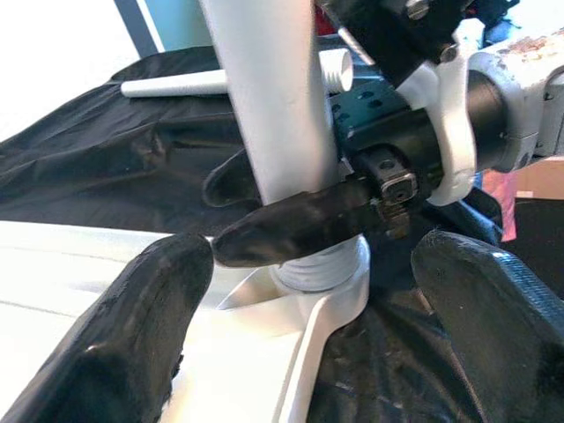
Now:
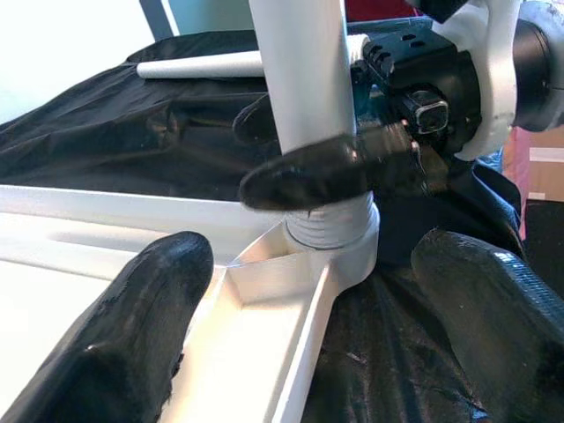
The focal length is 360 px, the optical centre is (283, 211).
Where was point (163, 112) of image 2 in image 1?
[147, 135]
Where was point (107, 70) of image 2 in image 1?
[92, 90]
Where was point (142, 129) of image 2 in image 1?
[127, 153]
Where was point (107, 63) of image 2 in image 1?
[92, 82]
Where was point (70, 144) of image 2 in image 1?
[55, 170]
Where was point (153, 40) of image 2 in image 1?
[137, 57]
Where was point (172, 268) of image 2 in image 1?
on the gripper
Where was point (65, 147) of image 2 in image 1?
[50, 173]
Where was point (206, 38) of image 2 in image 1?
[190, 54]
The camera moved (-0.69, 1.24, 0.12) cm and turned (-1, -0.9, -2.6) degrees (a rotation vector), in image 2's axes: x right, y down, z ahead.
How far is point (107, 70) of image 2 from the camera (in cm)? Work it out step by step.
Same point in image 1: (92, 90)
Lens distortion: small
Without the rotation = (92, 90) rotated by (1, 0.9, 2.6) degrees = (104, 76)
Shift in y = 76 - 70 = 6 px, too small to triangulate
Depth by eye ≈ 73.1 cm
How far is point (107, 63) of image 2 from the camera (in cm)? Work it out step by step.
Same point in image 1: (92, 82)
Lens distortion: small
Without the rotation = (92, 82) rotated by (1, 0.9, 2.6) degrees = (104, 68)
Shift in y = 68 - 63 = 5 px, too small to triangulate
Depth by eye ≈ 78.1 cm
